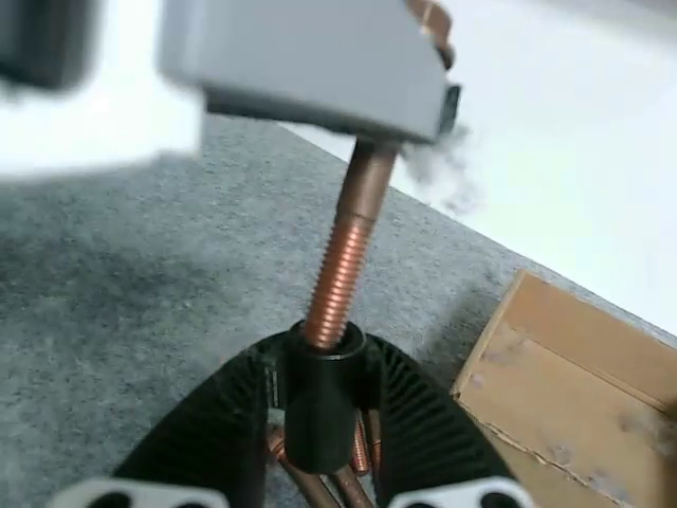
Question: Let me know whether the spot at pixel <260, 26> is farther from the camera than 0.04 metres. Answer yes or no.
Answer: Yes

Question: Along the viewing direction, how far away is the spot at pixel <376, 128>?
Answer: 0.084 metres

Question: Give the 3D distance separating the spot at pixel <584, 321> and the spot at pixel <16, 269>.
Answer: 0.357 metres

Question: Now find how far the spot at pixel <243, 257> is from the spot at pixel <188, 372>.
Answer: 0.113 metres

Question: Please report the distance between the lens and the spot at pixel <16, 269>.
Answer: 0.270 metres

